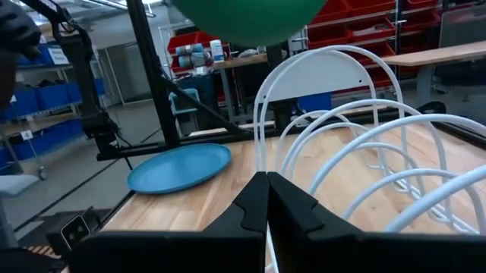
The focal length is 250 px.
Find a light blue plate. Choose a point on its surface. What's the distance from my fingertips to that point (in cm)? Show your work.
Where the fingertips would meet: at (268, 179), depth ≈ 10.9 cm
Light blue plate: at (184, 166), depth ≈ 64.6 cm
Forward = object depth − fingertip depth = 64.6 − 10.9 = 53.7 cm
Right of the fingertips ≈ -16.7 cm
Down from the fingertips ≈ 5.7 cm
Total distance = √(forward² + right² + down²) = √(53.7² + (-16.7)² + 5.7²) = 56.5 cm
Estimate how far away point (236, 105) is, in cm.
304.4
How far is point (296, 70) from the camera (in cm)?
33.4
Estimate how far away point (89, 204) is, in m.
2.245
